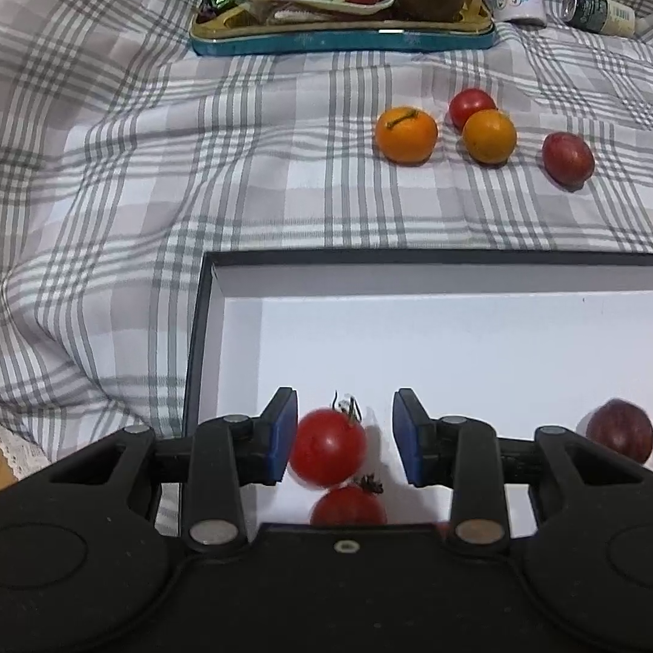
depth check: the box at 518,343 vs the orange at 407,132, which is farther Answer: orange
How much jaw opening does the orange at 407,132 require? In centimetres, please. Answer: 4.3
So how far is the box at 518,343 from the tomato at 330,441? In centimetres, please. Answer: 12.6
